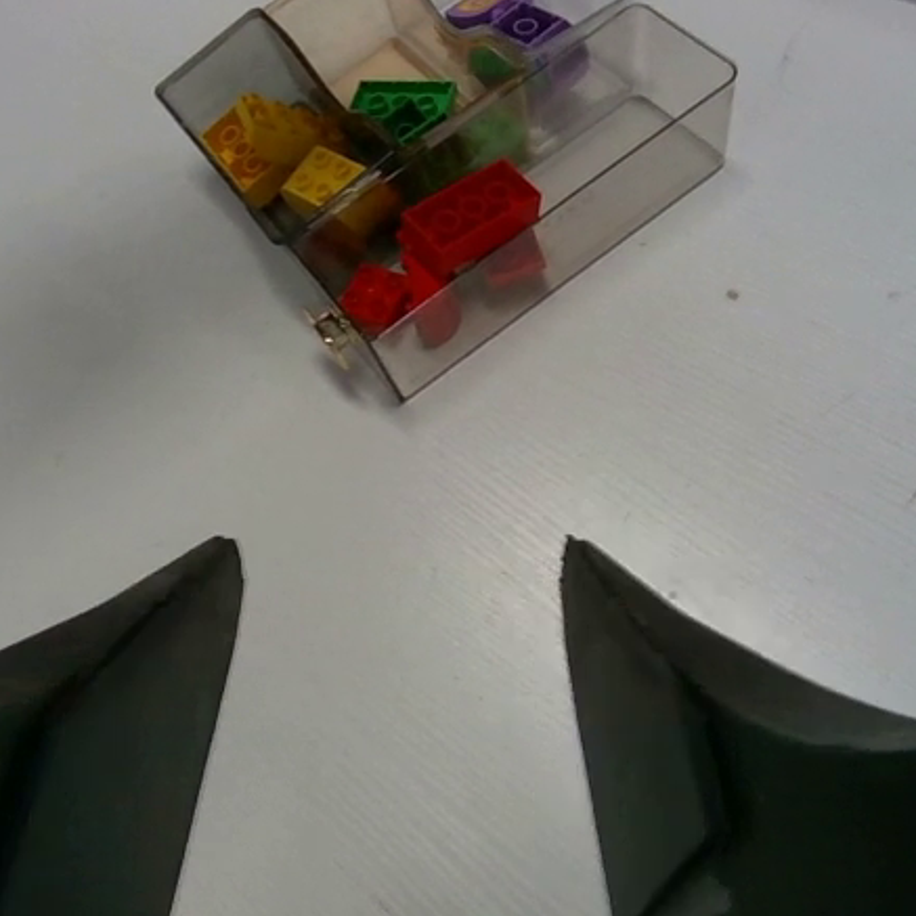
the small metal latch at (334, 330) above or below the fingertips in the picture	Above
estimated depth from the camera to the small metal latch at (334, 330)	415 mm
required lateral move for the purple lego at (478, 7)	Right
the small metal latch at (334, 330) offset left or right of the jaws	Left 46 mm
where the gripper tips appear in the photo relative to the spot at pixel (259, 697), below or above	Above
